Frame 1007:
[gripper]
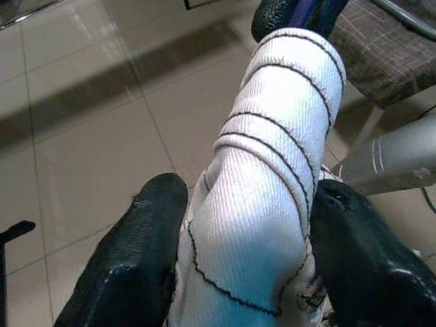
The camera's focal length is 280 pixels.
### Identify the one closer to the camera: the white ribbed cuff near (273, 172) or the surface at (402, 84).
The white ribbed cuff near (273, 172)

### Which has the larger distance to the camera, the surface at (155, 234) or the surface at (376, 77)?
The surface at (376, 77)

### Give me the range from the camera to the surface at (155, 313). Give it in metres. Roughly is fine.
0.06 m

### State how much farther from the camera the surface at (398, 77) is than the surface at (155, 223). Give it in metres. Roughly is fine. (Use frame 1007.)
0.63 m

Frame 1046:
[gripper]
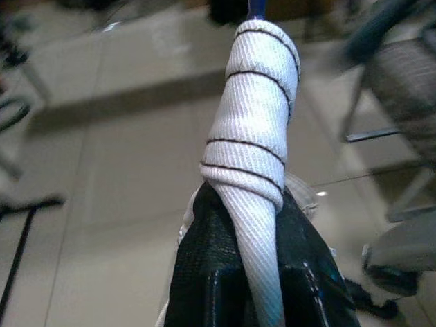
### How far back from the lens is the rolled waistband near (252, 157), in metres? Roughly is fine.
0.06 m

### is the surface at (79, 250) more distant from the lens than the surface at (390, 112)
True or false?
True

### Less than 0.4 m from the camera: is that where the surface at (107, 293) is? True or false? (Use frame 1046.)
False

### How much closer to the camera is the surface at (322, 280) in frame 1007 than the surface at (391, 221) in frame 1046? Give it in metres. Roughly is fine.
0.84 m

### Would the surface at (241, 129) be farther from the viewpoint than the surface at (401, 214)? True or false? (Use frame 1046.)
False

